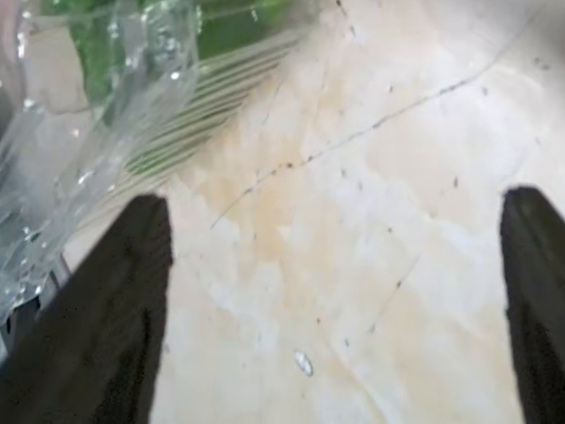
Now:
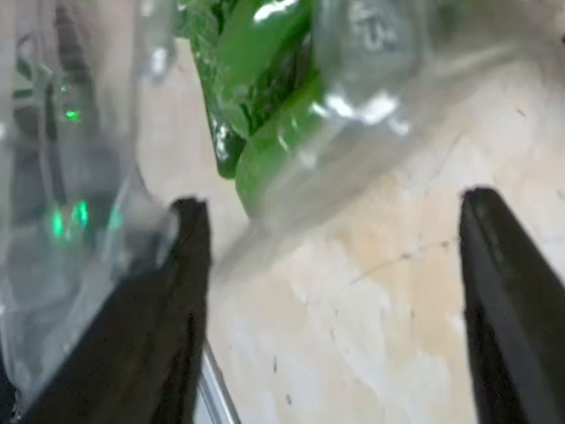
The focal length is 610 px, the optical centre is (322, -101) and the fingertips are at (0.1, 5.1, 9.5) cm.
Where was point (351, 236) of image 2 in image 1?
[210, 187]
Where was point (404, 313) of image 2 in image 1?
[249, 236]
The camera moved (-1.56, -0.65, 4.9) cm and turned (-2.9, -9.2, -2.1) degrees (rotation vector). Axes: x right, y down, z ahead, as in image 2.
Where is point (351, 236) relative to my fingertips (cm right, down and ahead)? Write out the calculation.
Match in image 1: (210, 187)
Lens distortion: small
Without the rotation = (210, 187) rotated by (2.9, 9.2, 2.1) degrees = (301, 143)
Shift in y = 143 - 236 = -93 px
Pixels from centre = 143 - (-101) = 244 px
Depth = (focal length * move down - pixels from centre * move ahead) / shift = (610 * (-0.65) - 244 * 4.9) / (-93) = (-396.5 - 1195.6) / (-93) = -1592.1 / (-93) = 17.1 cm
Right of the camera ~ 0.8 cm
Down from the camera ~ 8.8 cm
From the fingertips = (right, down, depth) - fingertips = (0.8, 8.8, 17.1) - (0.1, 5.1, 9.5) = (0.7, 3.7, 7.6) cm
Would the fingertips close on that exact spot? no
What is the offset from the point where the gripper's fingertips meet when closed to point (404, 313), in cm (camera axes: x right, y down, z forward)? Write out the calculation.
Match in image 1: (249, 236)
Lens distortion: small
Without the rotation = (249, 236) rotated by (2.9, 9.2, 2.1) degrees = (337, 193)
Shift in y = 193 - 313 = -120 px
Pixels from centre = 193 - (-101) = 294 px
Depth = (focal length * move down - pixels from centre * move ahead) / shift = (610 * (-0.65) - 294 * 4.9) / (-120) = (-396.5 - 1440.6) / (-120) = -1837.1 / (-120) = 15.3 cm
Right of the camera ~ 2.0 cm
Down from the camera ~ 9.7 cm
From the fingertips = (right, down, depth) - fingertips = (2.0, 9.7, 15.3) - (0.1, 5.1, 9.5) = (1.9, 4.6, 5.8) cm
Would the fingertips close on that exact spot? no
